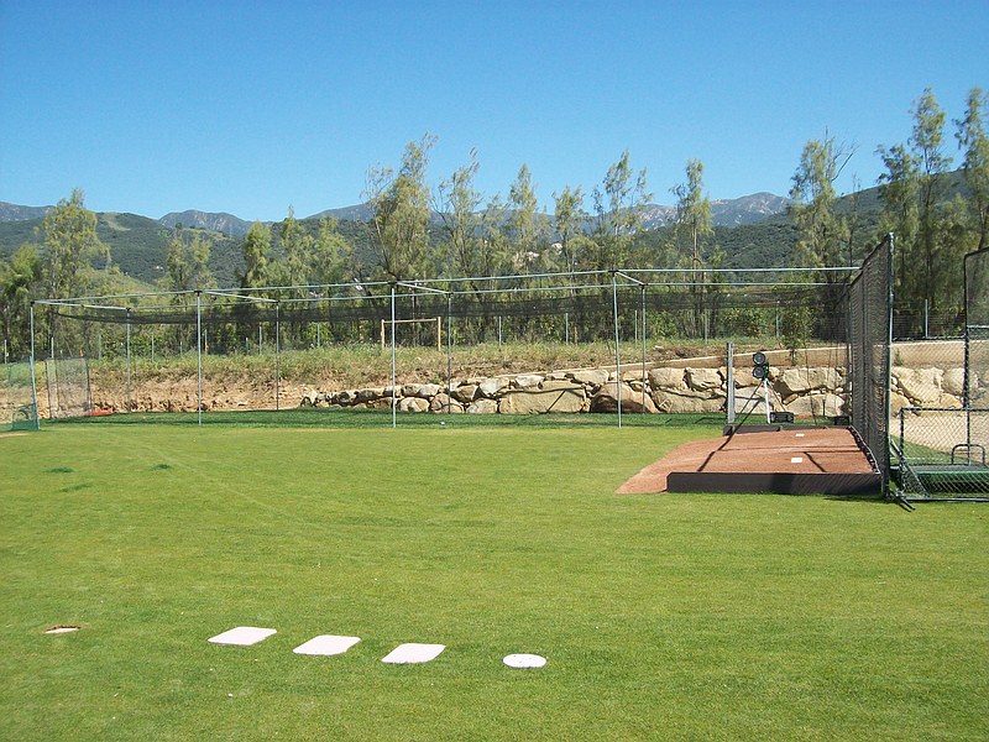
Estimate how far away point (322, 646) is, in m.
5.801
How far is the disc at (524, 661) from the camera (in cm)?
535.1
